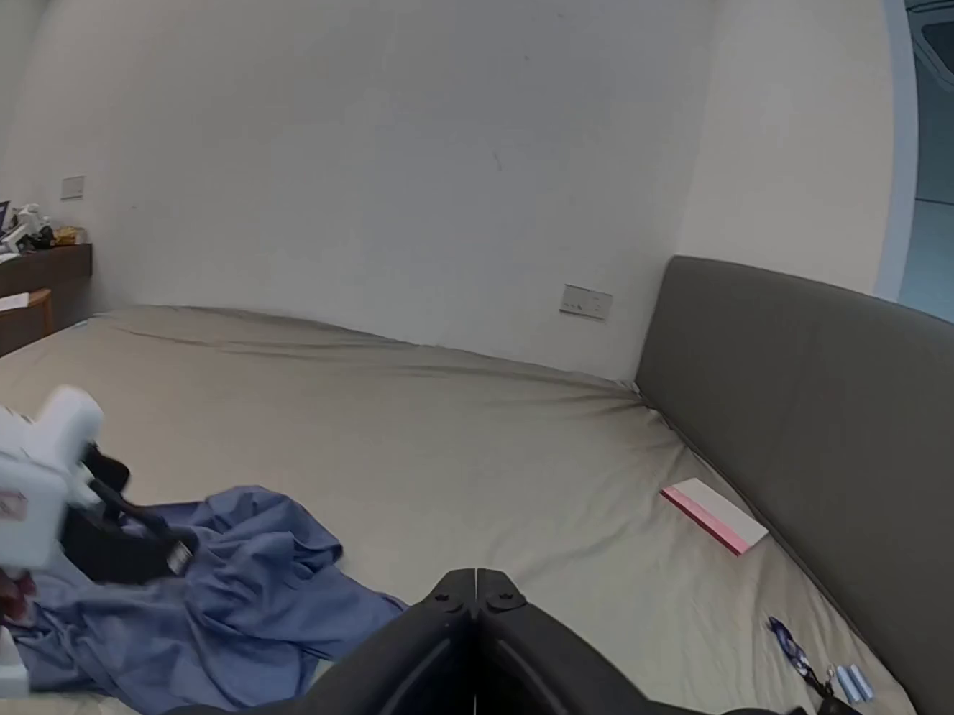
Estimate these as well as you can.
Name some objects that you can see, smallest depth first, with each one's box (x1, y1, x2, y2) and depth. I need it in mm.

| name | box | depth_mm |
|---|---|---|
| pink and white box | [661, 479, 767, 555] | 672 |
| white wall socket | [559, 285, 613, 320] | 1349 |

